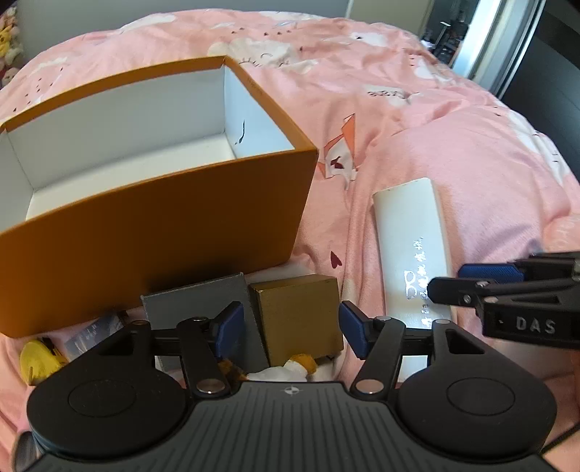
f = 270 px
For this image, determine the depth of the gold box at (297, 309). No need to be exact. 18 centimetres
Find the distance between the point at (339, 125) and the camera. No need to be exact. 32 centimetres
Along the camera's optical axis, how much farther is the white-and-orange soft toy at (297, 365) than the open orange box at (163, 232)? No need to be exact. 3 centimetres
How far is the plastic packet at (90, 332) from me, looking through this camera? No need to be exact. 15 centimetres
